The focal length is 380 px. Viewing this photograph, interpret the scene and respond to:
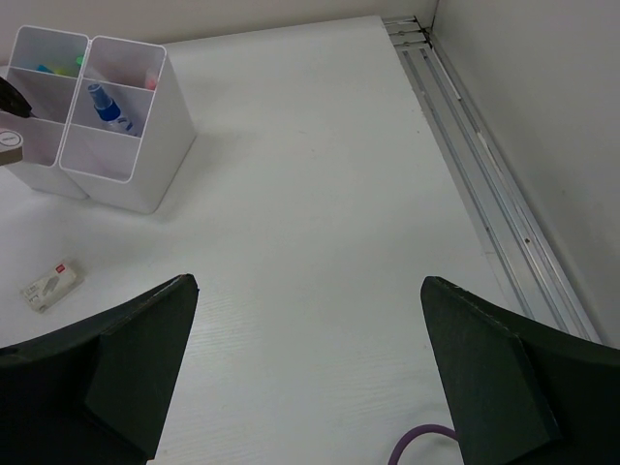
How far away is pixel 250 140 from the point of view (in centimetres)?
52.2

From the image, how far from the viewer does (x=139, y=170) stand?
417 mm

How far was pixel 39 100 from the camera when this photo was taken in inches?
18.65

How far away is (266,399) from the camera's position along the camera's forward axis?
367 millimetres

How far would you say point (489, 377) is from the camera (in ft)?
0.302

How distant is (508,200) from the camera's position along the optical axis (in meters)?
0.492

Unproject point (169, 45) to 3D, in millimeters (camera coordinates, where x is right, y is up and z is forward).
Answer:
(-227, 308, 626)

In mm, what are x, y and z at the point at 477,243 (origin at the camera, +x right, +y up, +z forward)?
(197, -15, 439)

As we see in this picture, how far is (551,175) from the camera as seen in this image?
0.468 m

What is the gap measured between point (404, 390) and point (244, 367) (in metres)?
0.158

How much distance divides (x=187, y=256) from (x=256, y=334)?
125 mm

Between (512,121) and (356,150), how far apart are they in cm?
22.3

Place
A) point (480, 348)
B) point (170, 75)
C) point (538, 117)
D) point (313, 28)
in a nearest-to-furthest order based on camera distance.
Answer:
point (480, 348)
point (170, 75)
point (538, 117)
point (313, 28)

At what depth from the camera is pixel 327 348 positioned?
38.9 cm

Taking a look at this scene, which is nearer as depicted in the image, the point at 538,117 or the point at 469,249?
the point at 469,249

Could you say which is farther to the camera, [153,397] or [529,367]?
[153,397]

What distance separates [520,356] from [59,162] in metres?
0.481

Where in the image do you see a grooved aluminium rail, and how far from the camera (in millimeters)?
(480, 174), 511 millimeters
